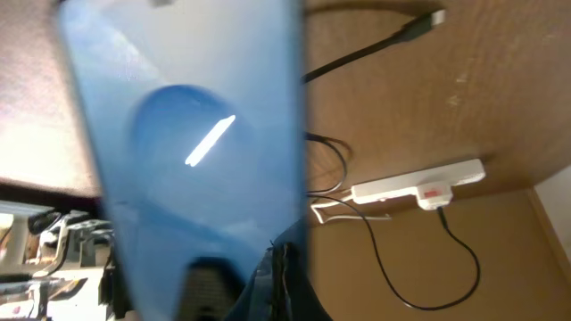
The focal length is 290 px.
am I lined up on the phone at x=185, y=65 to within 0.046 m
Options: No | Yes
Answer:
No
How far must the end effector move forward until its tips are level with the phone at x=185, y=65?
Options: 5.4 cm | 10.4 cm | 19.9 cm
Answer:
10.4 cm
